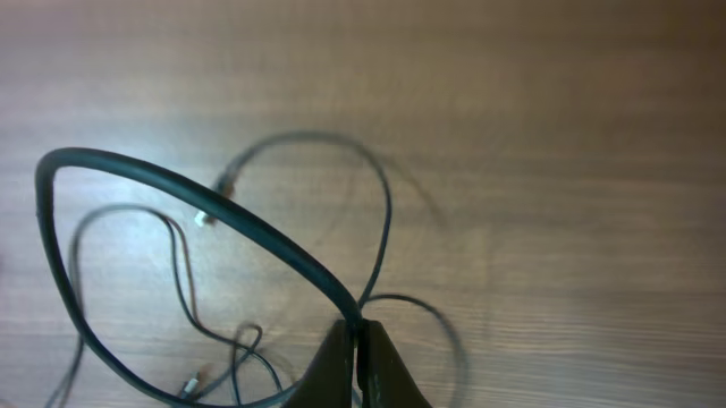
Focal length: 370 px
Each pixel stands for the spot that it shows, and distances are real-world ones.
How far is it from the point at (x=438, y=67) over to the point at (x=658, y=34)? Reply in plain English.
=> They're about 194 millimetres apart.
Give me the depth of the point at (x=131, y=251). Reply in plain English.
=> Around 337 millimetres.
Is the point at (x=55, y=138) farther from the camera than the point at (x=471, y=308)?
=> Yes.
